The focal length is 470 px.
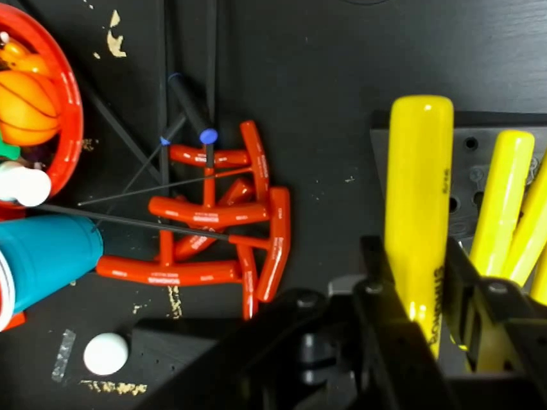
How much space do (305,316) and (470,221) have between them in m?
0.237

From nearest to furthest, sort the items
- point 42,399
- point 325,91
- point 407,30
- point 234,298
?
point 407,30
point 325,91
point 234,298
point 42,399

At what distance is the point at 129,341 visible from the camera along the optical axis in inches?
19.65

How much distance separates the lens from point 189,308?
0.464 metres

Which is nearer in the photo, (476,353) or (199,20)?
(476,353)

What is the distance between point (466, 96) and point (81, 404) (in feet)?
1.673

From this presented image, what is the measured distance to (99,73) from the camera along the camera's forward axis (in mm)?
453

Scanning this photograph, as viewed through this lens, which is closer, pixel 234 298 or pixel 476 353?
pixel 476 353

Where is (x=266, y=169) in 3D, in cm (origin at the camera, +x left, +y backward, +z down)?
(0.6, -39.7, -2.9)

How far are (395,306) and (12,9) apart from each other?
0.423 metres

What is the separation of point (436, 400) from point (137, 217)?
1.355ft

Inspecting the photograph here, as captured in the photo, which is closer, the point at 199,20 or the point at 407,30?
the point at 407,30

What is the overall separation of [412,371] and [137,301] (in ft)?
1.433

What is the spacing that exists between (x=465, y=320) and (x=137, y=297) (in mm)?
408

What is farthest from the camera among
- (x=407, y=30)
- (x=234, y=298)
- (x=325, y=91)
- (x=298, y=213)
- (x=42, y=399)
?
(x=42, y=399)

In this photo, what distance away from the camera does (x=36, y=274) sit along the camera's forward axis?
408 mm

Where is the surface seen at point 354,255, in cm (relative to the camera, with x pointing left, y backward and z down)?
(-6.8, -39.3, 4.3)

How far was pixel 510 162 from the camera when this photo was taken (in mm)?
193

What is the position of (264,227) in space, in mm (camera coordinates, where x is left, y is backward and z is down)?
(7, -413, 20)

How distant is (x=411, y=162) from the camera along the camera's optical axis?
14.2 cm

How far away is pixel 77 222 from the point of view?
0.469 meters

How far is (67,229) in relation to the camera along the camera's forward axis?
1.491 ft

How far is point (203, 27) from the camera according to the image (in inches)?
16.00
